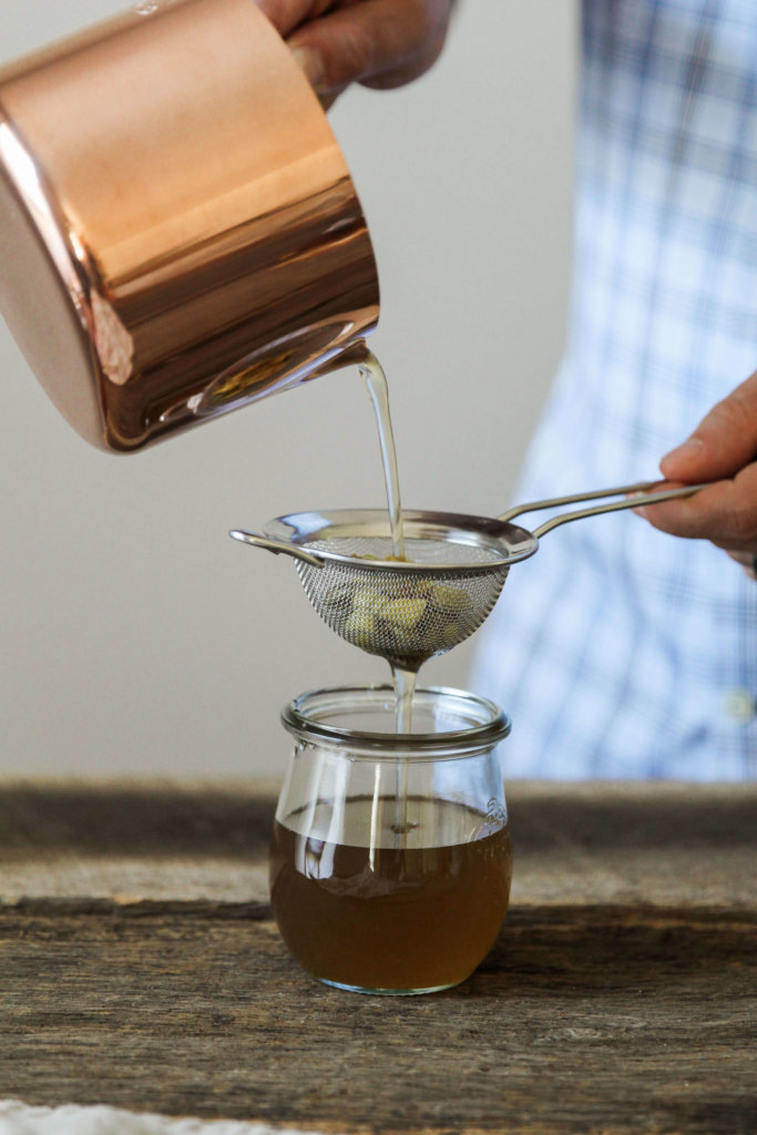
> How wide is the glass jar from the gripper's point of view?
6.1 cm.
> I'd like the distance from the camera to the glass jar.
51.0 cm.
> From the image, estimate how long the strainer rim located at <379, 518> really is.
7.8 cm.
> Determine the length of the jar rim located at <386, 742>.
6.0 cm.
